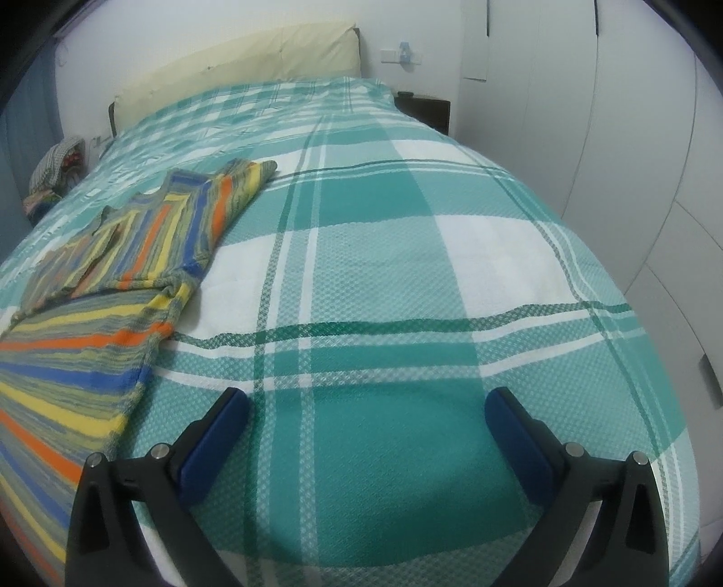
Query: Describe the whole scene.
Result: A bed with a teal and white plaid cover fills most of the view, with a cream headboard at its far end. A multicolored striped cloth lies on the left side of the bed, and pale cabinets line the right side of the room. Two dark gripper fingers with blue pads are visible at the bottom.
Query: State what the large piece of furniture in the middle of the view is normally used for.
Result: Sleeping or resting
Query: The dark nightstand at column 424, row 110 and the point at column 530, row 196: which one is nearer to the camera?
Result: Going with the point at column 530, row 196.
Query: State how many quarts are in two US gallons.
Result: 8 quarts
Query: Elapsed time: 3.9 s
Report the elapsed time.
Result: 3.9 s
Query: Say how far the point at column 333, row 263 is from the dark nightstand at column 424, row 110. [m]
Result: ~1.438 meters
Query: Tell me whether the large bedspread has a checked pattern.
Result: Yes, the bedspread has a checked pattern.
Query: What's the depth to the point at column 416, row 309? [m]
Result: Depth: 0.121 meters.
